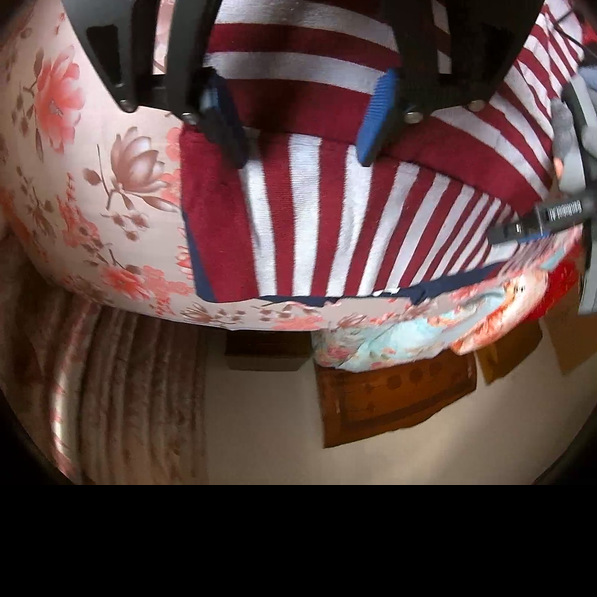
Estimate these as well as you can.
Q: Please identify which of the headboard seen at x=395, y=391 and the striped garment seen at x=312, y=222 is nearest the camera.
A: striped garment
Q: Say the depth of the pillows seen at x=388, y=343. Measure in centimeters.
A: 88.1
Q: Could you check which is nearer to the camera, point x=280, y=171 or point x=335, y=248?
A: point x=280, y=171
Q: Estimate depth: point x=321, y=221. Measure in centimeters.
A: 15.3
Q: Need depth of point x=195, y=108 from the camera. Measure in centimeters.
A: 6.9
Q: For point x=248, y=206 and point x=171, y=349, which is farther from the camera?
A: point x=171, y=349
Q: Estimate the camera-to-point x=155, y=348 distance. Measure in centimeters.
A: 50.9
